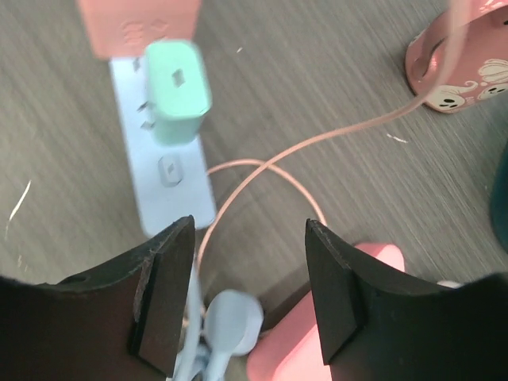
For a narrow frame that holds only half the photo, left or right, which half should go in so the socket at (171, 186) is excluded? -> Right.
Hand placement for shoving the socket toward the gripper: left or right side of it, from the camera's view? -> Left.
